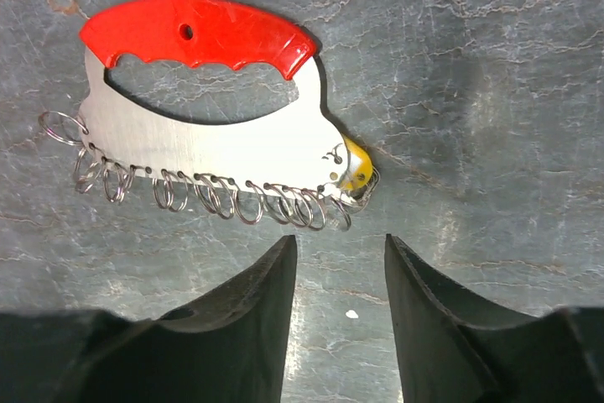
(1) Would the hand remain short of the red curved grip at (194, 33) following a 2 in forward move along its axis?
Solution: yes
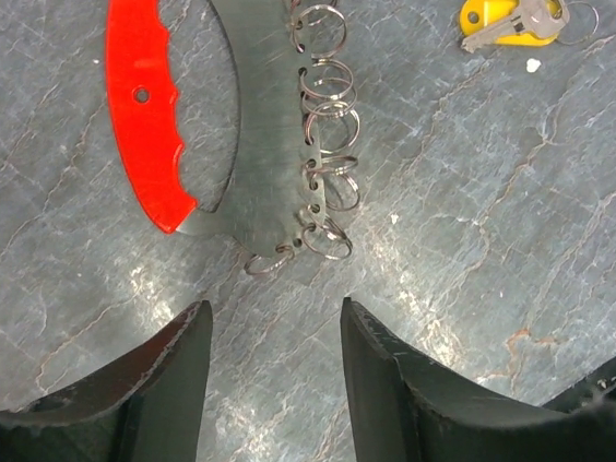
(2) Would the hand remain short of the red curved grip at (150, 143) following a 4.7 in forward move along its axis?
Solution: no
